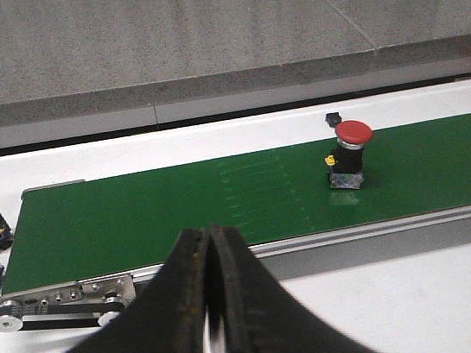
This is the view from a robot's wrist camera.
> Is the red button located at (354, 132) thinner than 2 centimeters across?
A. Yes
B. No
B
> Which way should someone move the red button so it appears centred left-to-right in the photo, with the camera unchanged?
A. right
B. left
B
